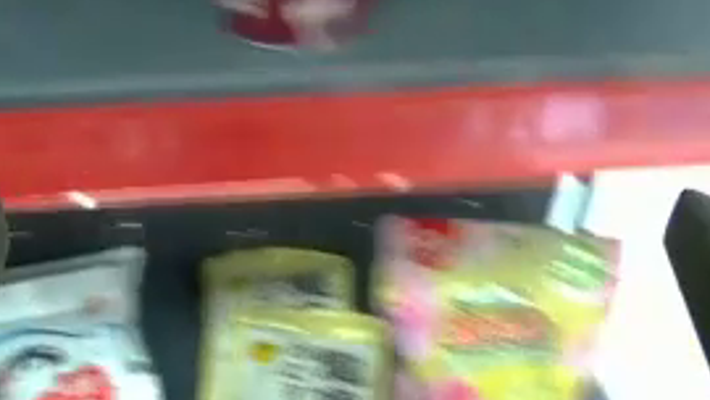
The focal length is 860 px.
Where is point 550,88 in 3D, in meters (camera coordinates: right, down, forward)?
(0.081, -0.046, 0.382)

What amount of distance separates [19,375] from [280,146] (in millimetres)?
437

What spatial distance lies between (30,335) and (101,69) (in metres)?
0.42

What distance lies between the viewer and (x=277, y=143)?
36.8 cm

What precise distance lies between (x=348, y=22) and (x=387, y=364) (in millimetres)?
434

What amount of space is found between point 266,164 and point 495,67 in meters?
0.10

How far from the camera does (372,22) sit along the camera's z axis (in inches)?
15.67

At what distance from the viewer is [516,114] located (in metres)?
0.38

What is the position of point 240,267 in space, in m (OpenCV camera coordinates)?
(-0.109, 0.065, 0.830)

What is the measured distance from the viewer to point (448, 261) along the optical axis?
2.099ft

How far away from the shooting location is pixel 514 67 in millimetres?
381

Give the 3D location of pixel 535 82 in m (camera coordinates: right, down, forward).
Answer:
(0.074, -0.048, 0.381)

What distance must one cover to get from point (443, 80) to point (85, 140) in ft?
0.49

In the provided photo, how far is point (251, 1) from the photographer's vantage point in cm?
36.4

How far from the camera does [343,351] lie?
75.6 centimetres

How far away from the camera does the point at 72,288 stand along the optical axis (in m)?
0.75

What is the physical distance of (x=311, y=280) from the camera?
82.3 cm
